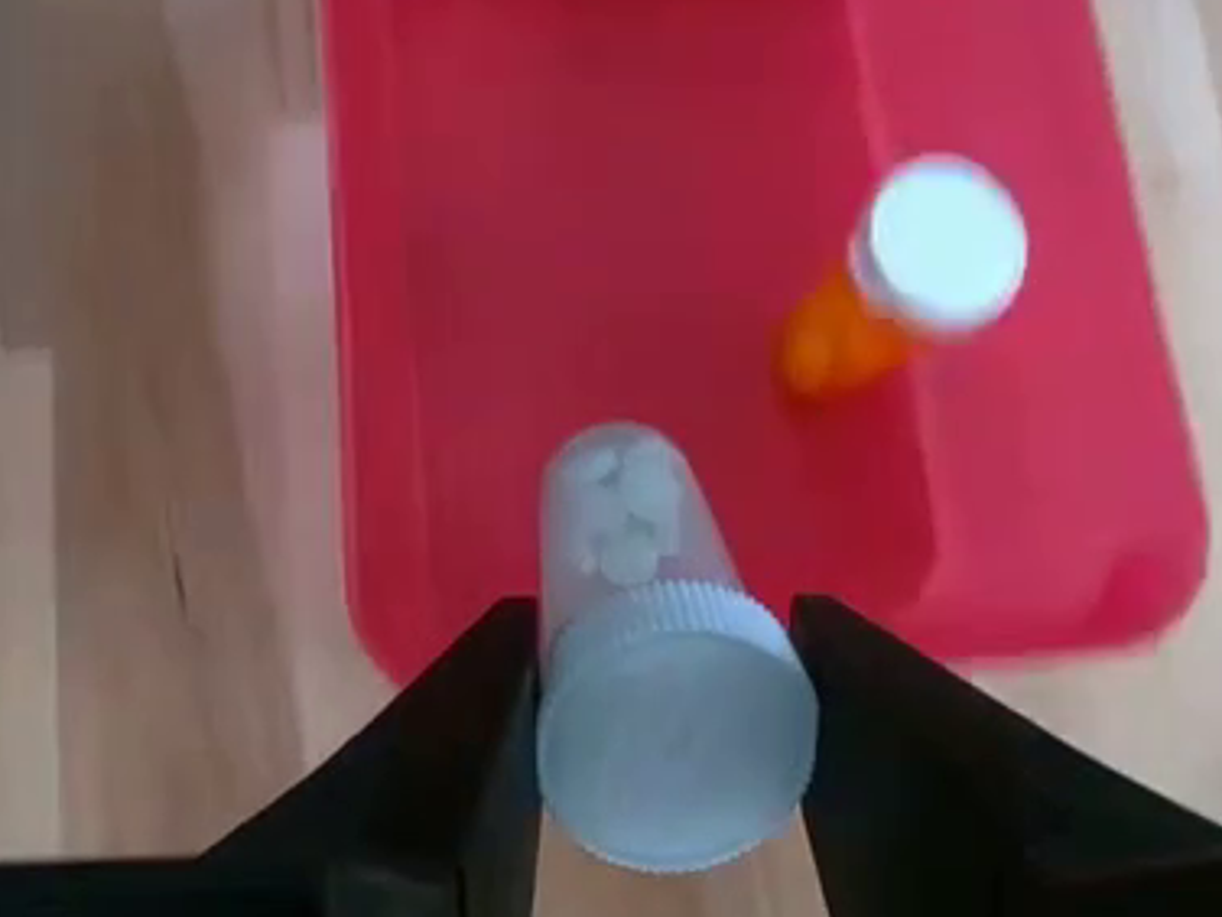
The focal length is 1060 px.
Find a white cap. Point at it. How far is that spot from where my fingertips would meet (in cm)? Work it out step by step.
Where the fingertips would meet: at (681, 645), depth ≈ 10.9 cm
White cap: at (674, 756), depth ≈ 8.9 cm
Forward = object depth - fingertip depth = 8.9 - 10.9 = -2.0 cm
Right of the fingertips ≈ -0.2 cm
Down from the fingertips ≈ 0.6 cm
Total distance = sqrt(forward^2 + right^2 + down^2) = sqrt((-2.0)^2 + (-0.2)^2 + 0.6^2) = 2.1 cm
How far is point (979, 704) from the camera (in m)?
0.08
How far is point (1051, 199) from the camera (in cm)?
19.4
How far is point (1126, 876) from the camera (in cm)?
5.1
